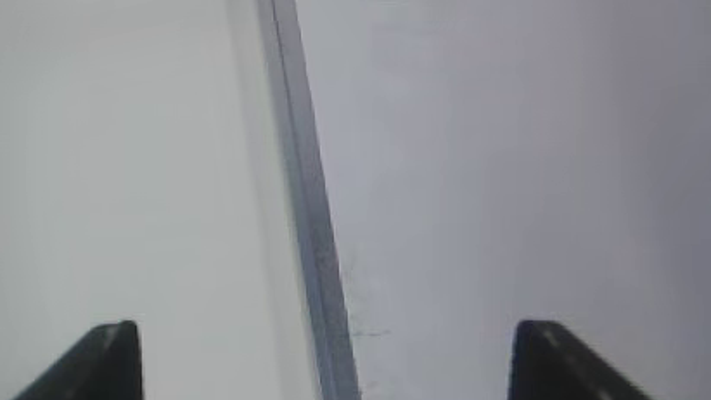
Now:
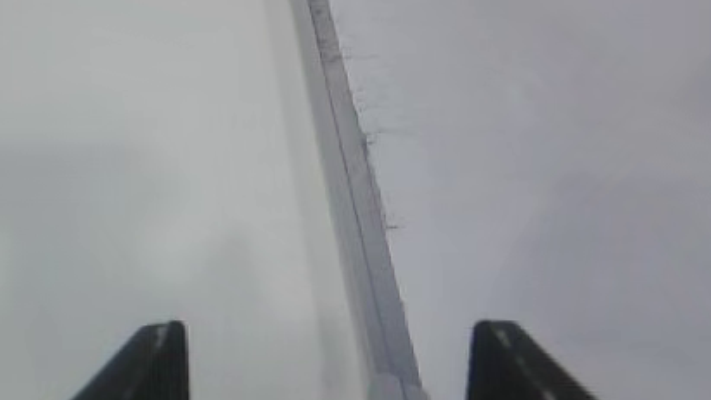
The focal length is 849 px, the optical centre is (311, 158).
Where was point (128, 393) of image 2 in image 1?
on the gripper
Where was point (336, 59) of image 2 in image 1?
[343, 339]
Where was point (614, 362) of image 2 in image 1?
out of view
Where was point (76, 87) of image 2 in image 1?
hidden
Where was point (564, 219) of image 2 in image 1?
out of view
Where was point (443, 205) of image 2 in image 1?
out of view
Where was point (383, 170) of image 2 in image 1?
out of view
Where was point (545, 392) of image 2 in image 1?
on the gripper
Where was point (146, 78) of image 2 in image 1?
hidden
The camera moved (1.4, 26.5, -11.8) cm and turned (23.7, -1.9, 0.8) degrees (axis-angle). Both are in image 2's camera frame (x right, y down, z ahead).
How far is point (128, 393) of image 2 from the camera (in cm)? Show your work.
Same point in image 1: it moves with the camera, so can't triangulate
Estimated depth ≈ 9.5 cm
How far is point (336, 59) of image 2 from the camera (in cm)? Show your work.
Same point in image 1: (343, 339)
Lens distortion: small
Without the rotation = (343, 339) rotated by (-23.7, 1.9, -0.8) degrees = (387, 769)
Shift in y = 769 − 59 = 710 px
Pixels from centre = 769 − 158 = 611 px
Depth = (focal length × move down − pixels from centre × move ahead) / shift = (849 × 26.5 − 611 × (-11.8)) / 710 = (22498.5 − (-7209.8)) / 710 = 29708.3 / 710 = 41.8 cm
